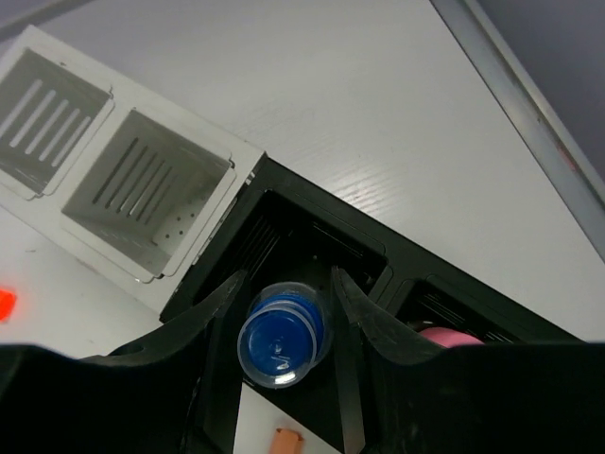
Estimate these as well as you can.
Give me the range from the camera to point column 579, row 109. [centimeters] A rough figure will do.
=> 33 cm
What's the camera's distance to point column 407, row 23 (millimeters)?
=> 366 mm
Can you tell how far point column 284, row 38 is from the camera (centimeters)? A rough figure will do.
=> 37 cm
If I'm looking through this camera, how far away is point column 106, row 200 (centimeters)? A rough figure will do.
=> 24 cm
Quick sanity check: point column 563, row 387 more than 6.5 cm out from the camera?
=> no
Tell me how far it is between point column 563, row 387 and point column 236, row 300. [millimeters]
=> 93 mm
